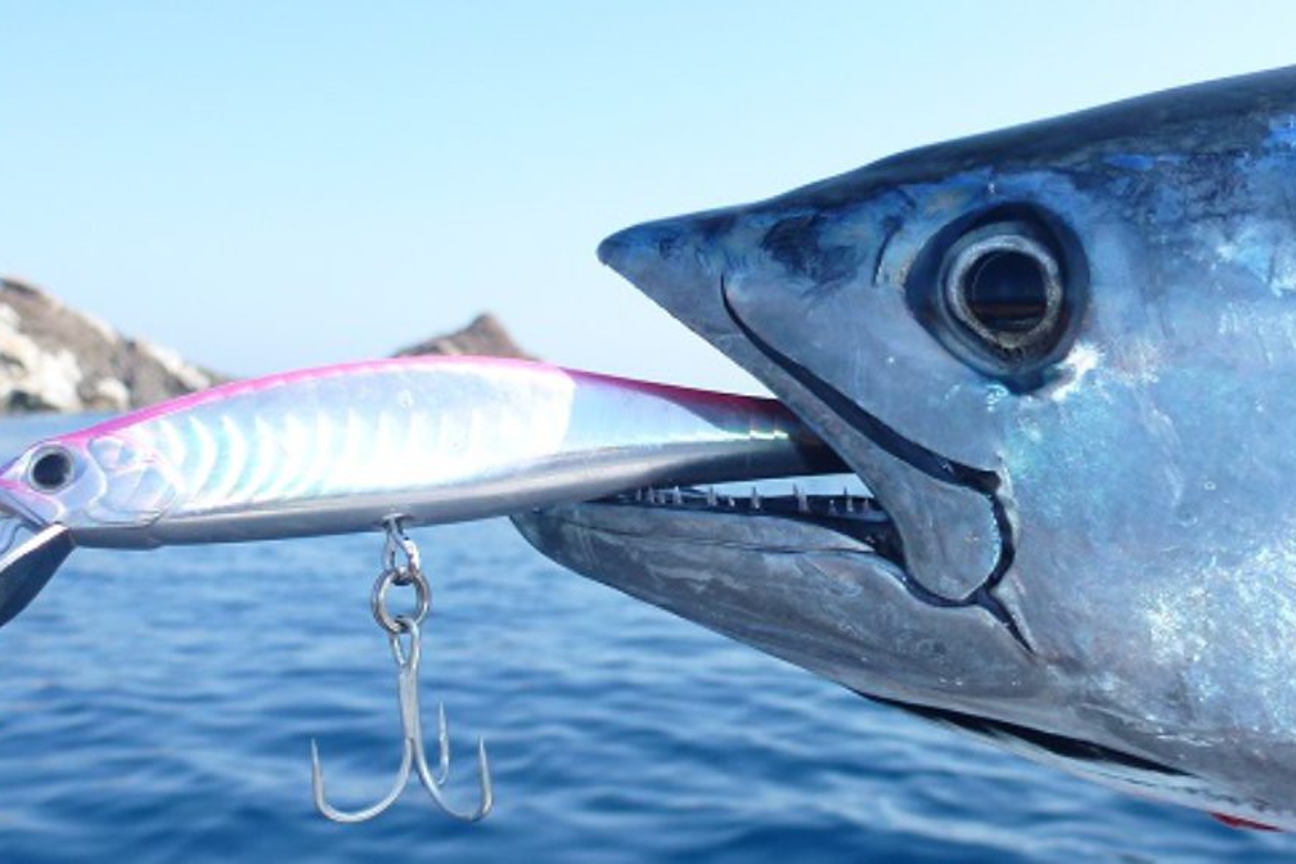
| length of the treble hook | 1.7 inches. |
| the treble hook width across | 1.0 inches. |
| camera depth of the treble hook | 9.8 inches. |
